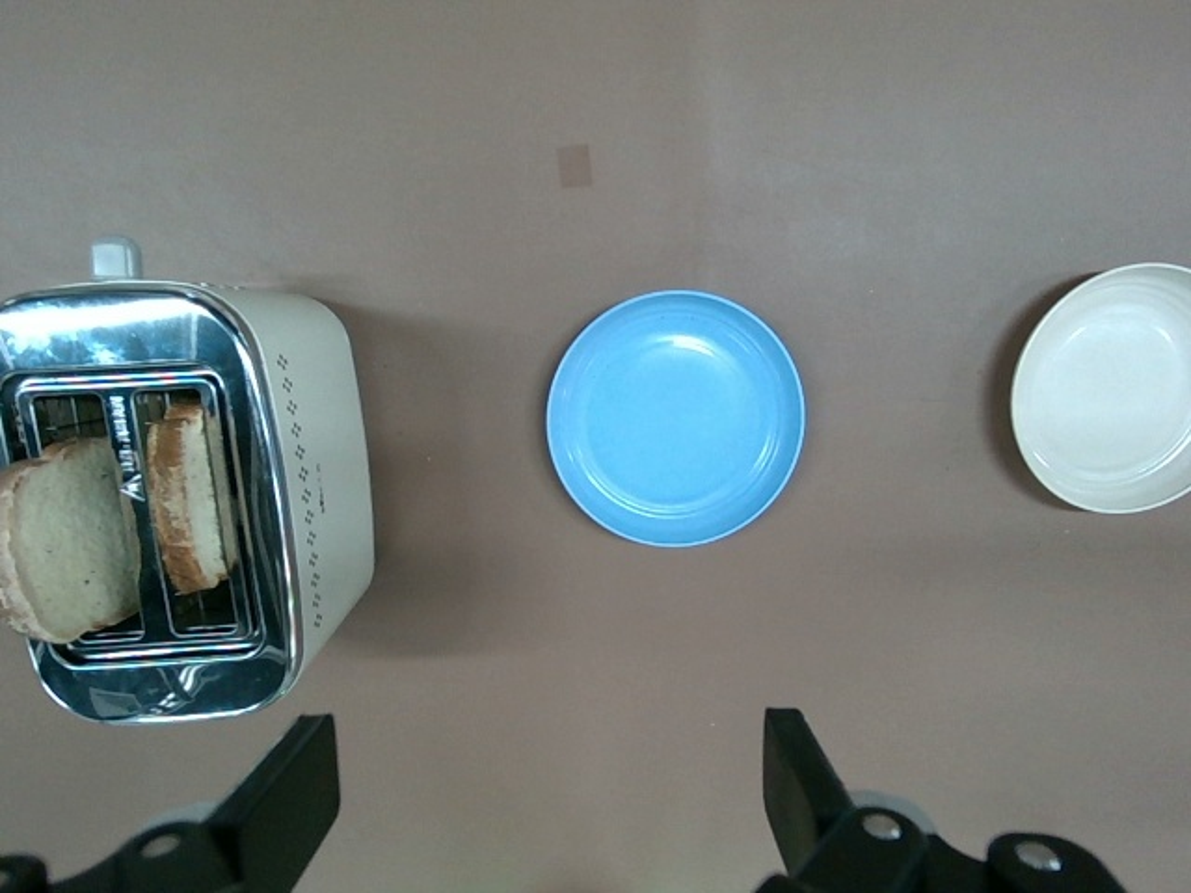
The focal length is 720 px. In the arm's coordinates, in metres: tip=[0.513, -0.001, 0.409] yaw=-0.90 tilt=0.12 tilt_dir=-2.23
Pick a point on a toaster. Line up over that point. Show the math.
Toaster: at (101, 352)
Where the gripper would land: (573, 432)
Gap right in the image ≈ -0.241 m
Gap up in the image ≈ 0.076 m
Image right, in the arm's axes = (cos(yaw), sin(yaw)) = (cos(-0.90), sin(-0.90)) = (0.622, -0.783)
Image up, in the arm's axes = (-sin(yaw), cos(yaw)) = (0.783, 0.622)
Move = gap right · image right + gap up · image up = -0.241 · (0.622, -0.783) + 0.076 · (0.783, 0.622) = (-0.090, 0.236) m
Goal = tip + move = (0.513, -0.001) + (-0.090, 0.236) = (0.423, 0.235) m
Distance to move = √((-0.090)² + 0.236²) = 0.253 m
Lined up before moving (within 0.02 m)? 0.253 ≥ 0.02, so no
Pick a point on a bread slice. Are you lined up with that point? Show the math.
Bread slice: at (67, 521)
Where the gripper would land: (573, 432)
Gap right in the image ≈ -0.263 m
Gap up in the image ≈ -0.011 m
Image right, in the arm's axes = (cos(yaw), sin(yaw)) = (cos(-0.90), sin(-0.90)) = (0.622, -0.783)
Image up, in the arm's axes = (-sin(yaw), cos(yaw)) = (0.783, 0.622)
Move = gap right · image right + gap up · image up = -0.263 · (0.622, -0.783) + (-0.011) · (0.783, 0.622) = (-0.172, 0.199) m
Goal = tip + move = (0.513, -0.001) + (-0.172, 0.199) = (0.341, 0.198) m
Distance to move = √((-0.172)² + 0.199²) = 0.263 m
Lined up (within 0.02 m)? 0.263 ≥ 0.02, so no
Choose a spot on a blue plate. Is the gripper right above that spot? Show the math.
Blue plate: at (676, 410)
Where the gripper would land: (573, 432)
Gap right in the image ≈ 0.080 m
Gap up in the image ≈ 0.014 m
Image right, in the arm's axes = (cos(yaw), sin(yaw)) = (cos(-0.90), sin(-0.90)) = (0.622, -0.783)
Image up, in the arm's axes = (-sin(yaw), cos(yaw)) = (0.783, 0.622)
Move = gap right · image right + gap up · image up = 0.080 · (0.622, -0.783) + 0.014 · (0.783, 0.622) = (0.061, -0.054) m
Goal = tip + move = (0.513, -0.001) + (0.061, -0.054) = (0.574, -0.055) m
Distance to move = √(0.061² + (-0.054)²) = 0.081 m
Lined up (within 0.02 m)? 0.081 ≥ 0.02, so no
